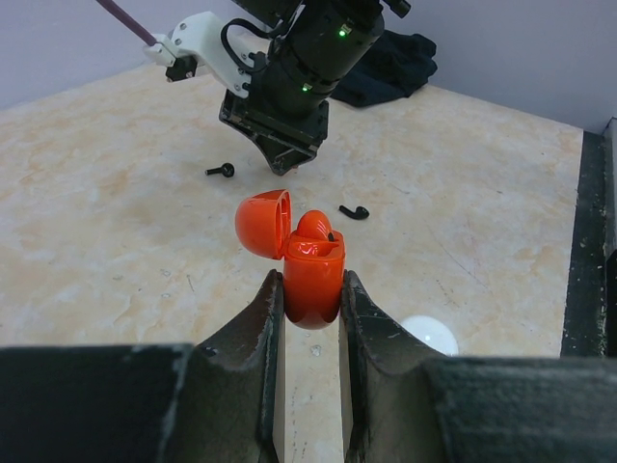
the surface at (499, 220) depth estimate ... 0.416 metres.
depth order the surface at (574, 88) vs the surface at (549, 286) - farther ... The surface at (574, 88).
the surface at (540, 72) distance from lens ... 0.658 metres.
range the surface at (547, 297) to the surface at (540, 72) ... 0.505 metres.
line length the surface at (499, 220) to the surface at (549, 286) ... 0.094 metres.
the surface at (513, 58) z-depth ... 0.665 metres.
